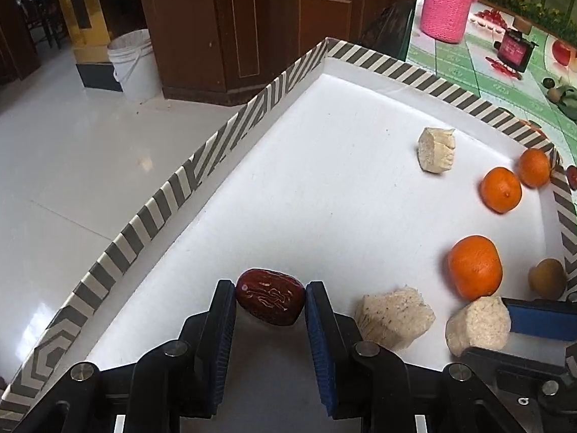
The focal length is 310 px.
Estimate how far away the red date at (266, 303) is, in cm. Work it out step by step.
Real size ≈ 2.0 cm
Endpoints: (261, 321), (277, 272)
Size in pixels = √((277 − 261)² + (321 − 272)²) = 52 px
Depth = focal length × real size / size in pixels = 310 × 2.0 / 52 = 11.9 cm
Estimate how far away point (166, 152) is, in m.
1.342
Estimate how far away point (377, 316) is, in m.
0.115
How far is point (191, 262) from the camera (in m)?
0.143
